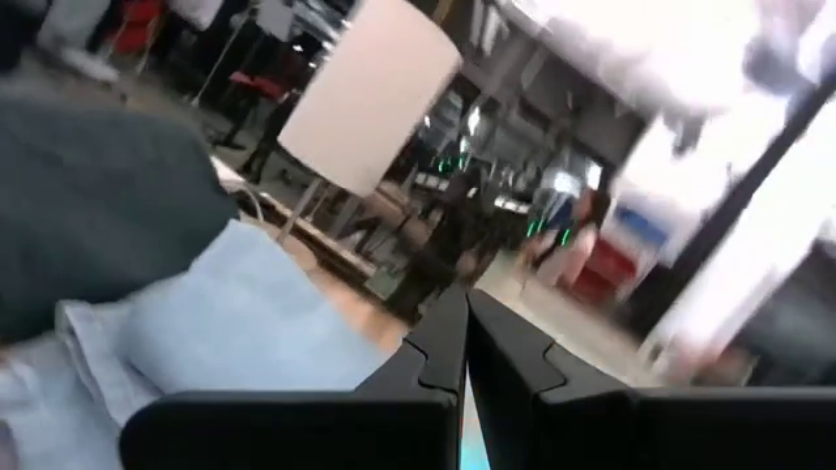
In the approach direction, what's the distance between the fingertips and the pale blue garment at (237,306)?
Approximately 8.1in
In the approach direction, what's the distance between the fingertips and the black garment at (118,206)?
Approximately 10.2in
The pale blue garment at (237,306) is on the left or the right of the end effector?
Left
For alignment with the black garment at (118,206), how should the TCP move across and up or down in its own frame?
Left by 11.0in, then down by 1.7in
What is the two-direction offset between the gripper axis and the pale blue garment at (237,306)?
Left by 6.3in, then down by 4.4in
